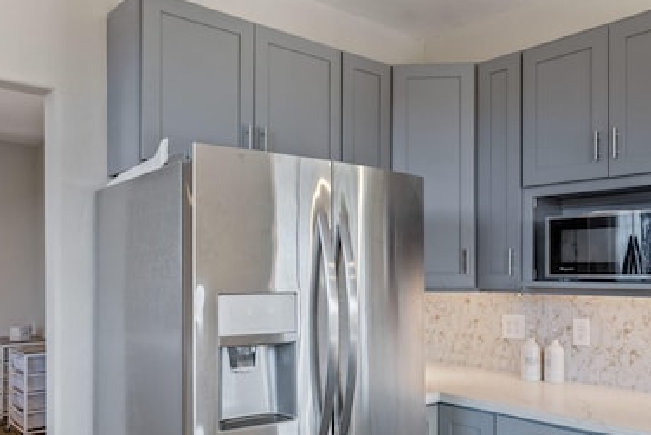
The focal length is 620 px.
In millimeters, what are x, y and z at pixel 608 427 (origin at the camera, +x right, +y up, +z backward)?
(958, -709, -2031)

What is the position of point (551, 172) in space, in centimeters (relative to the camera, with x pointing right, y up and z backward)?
(94, 18, -259)

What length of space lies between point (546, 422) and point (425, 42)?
2.34 meters

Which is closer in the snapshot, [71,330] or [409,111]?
[71,330]

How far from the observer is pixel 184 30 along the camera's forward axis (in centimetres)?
227

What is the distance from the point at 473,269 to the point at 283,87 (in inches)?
46.5

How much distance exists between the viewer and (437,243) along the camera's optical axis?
2.90 m

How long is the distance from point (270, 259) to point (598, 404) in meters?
1.45

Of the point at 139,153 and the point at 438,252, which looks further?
the point at 438,252

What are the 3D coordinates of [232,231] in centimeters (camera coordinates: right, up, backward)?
(-27, -4, -178)

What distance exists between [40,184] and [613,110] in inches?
226

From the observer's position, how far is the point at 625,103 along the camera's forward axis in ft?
7.81

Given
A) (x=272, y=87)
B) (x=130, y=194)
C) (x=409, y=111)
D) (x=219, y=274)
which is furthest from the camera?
(x=409, y=111)

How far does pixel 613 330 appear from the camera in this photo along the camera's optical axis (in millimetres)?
2694

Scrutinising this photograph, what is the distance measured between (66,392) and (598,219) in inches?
83.1

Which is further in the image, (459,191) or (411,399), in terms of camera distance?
(459,191)

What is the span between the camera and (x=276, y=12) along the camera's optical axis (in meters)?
3.04

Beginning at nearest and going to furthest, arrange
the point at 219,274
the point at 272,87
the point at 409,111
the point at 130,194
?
the point at 219,274
the point at 130,194
the point at 272,87
the point at 409,111

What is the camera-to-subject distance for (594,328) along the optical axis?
109 inches

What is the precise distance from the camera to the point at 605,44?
8.09ft

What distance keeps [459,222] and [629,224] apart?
772 millimetres

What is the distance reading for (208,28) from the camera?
2.33m

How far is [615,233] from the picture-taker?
2.34 m
